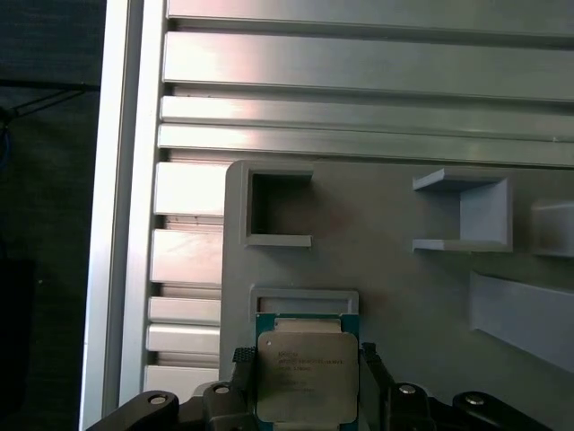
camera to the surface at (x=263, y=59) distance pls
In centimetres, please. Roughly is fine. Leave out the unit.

21

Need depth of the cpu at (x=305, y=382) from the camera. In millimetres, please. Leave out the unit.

147

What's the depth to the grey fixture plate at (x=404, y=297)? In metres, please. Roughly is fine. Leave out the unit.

0.20

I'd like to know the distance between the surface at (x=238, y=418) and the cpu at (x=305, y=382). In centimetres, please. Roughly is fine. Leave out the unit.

6

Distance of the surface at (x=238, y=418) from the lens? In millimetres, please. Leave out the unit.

90

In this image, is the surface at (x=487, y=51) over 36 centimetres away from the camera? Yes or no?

no

